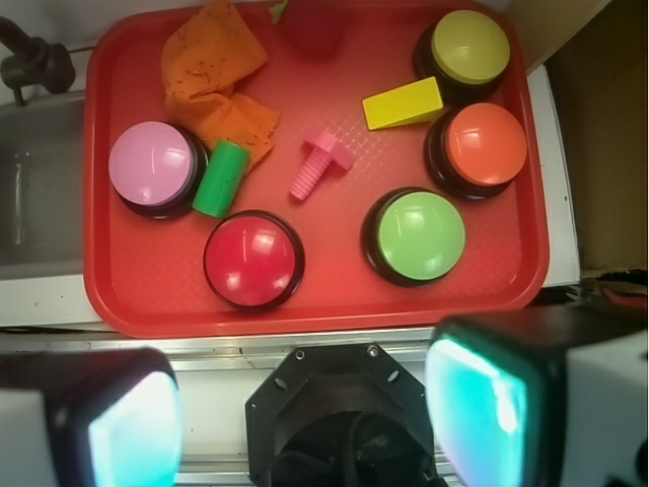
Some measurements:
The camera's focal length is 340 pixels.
- 0.6 inches of clearance, enough for the green cylinder?
- no
- distance from camera to the hot-pink toy bolt? No need to be exact. Don't use digits.
- eleven inches
- What's the 3D distance the red tray seen at [305, 314] to the pink button seen at [153, 163]? No need to be exact. Don't use digits.
- seven inches
